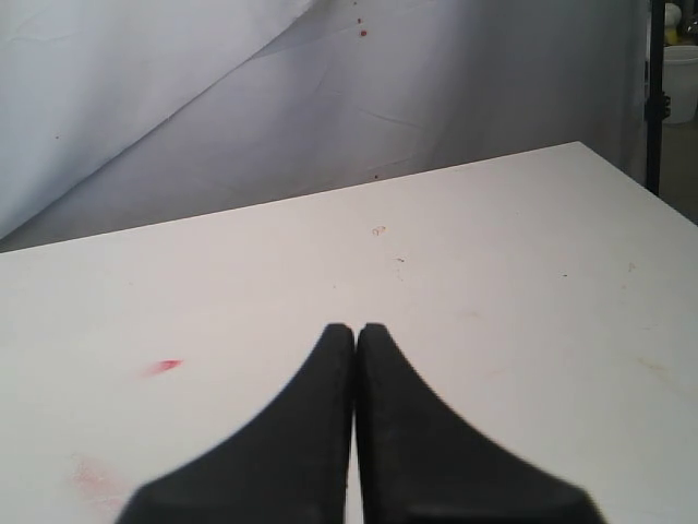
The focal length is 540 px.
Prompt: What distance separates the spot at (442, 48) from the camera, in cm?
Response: 91.5

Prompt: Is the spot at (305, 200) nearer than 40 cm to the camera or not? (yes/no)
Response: no

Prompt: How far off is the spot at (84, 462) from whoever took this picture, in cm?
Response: 38.5

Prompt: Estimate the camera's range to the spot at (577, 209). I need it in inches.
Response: 22.5

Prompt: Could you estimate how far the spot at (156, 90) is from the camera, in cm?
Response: 90.6

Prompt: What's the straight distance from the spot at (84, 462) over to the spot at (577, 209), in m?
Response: 0.505

